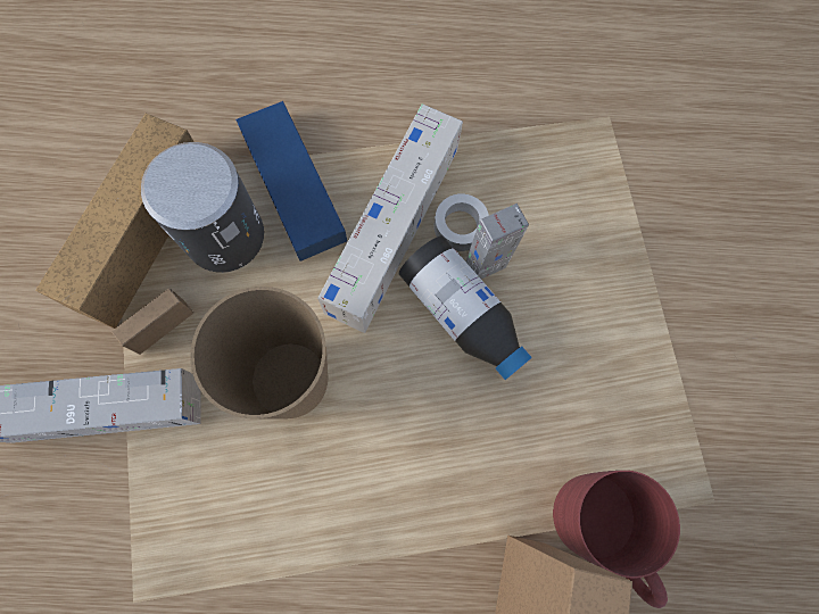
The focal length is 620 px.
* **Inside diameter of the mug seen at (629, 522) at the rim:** 7.1 cm
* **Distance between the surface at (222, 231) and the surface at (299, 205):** 9.1 cm
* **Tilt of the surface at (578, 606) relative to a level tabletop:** 0°
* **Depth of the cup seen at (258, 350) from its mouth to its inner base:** 12.8 cm
